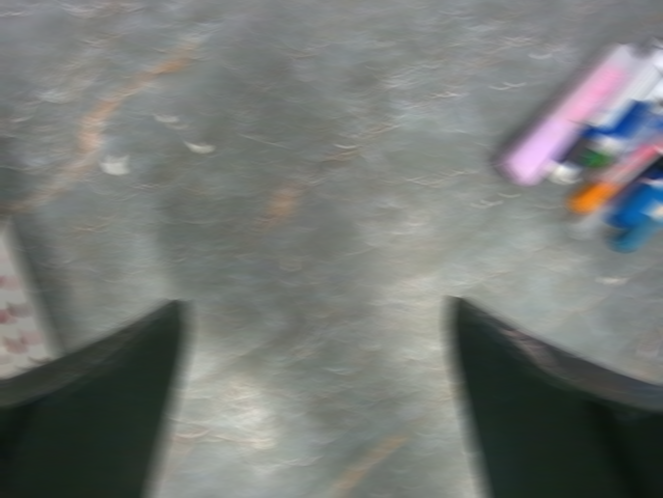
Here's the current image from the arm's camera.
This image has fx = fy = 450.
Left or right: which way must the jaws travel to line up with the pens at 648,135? right
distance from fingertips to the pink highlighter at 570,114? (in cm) 22.7
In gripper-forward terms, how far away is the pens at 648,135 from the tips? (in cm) 14.9
